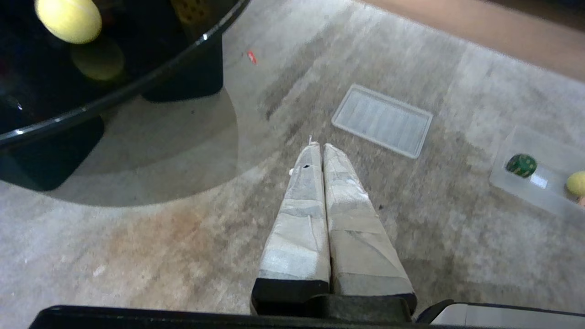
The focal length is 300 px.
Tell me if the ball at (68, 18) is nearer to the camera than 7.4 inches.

No

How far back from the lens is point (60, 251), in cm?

69.1 centimeters

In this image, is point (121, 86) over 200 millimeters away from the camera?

Yes

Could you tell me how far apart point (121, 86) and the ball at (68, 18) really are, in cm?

11.1 centimeters

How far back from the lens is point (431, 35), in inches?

43.7 inches

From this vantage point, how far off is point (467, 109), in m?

0.930 meters

